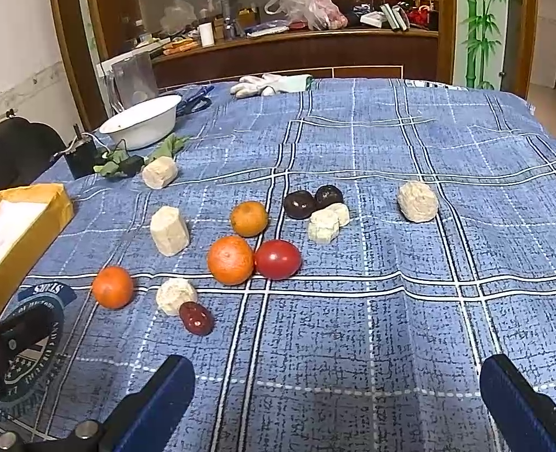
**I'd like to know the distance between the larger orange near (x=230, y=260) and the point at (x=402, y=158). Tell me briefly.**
Straight line: 23.7 cm.

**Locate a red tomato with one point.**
(x=278, y=260)

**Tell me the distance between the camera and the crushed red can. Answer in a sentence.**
I don't see the crushed red can anywhere in the frame.

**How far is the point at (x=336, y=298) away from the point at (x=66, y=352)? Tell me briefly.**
About 22.2 cm, straight-line.

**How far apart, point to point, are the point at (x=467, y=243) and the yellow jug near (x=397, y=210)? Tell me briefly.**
I can't find the yellow jug in this picture.

